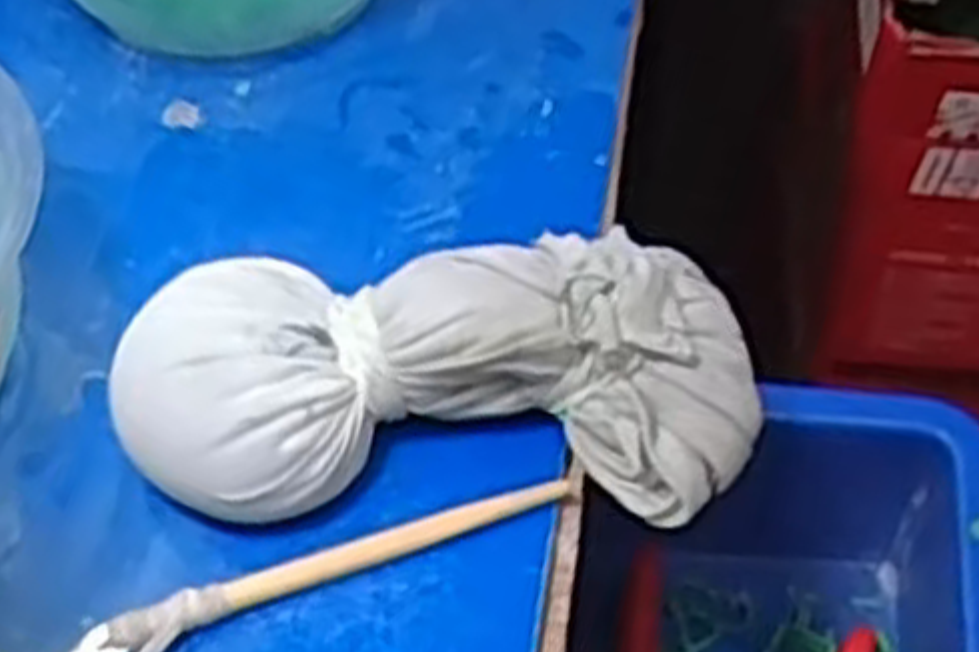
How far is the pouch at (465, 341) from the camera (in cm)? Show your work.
Opposite edges: (109, 374), (754, 378)
True size ≈ 14.4 cm
Size in pixels = √((754 − 109)² + (378 − 374)²) = 645 px
Focal length ≈ 1540 px
Depth = focal length × true size ÷ size in pixels = 1540 × 14.4 ÷ 645 = 34.4 cm
